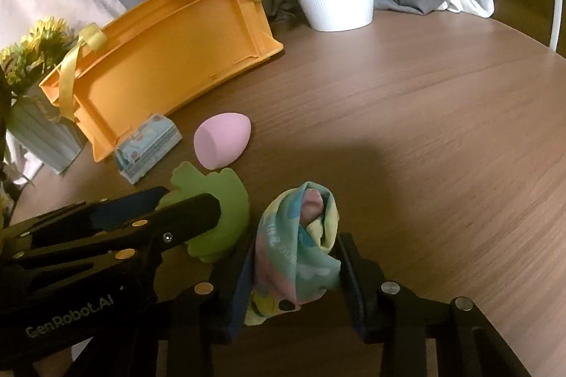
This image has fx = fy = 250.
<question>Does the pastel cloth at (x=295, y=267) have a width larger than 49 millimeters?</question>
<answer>No.</answer>
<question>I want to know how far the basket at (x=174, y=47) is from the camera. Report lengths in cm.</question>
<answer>About 23.4 centimeters from the camera.</answer>
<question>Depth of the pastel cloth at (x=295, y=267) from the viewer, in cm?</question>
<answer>Around 8.7 centimeters.</answer>
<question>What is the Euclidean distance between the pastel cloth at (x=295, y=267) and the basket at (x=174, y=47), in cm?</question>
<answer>My estimate is 26.6 centimeters.</answer>
